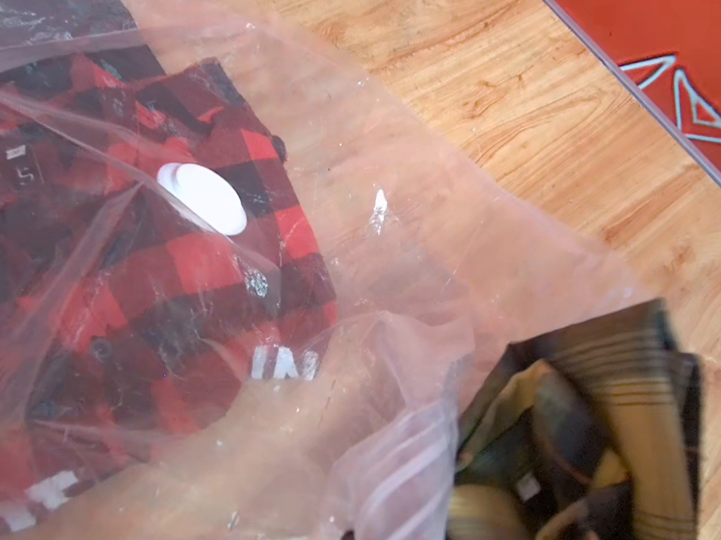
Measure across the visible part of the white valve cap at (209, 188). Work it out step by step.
Physical span ≈ 3.1 cm
Edge pixels: (192, 211), (220, 176)
Span in pixels = √((220 - 192)² + (211 - 176)²) = 45 px
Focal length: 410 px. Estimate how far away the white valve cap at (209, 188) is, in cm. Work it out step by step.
Depth = focal length × physical span / span in pixels = 410 × 3.1 / 45 = 28.2 cm
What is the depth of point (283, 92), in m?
0.36
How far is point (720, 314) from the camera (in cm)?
36.7
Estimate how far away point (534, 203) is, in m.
0.37
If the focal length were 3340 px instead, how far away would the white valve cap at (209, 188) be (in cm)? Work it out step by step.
Depth = focal length × physical span / span in pixels = 3340 × 3.1 / 45 = 230.1 cm
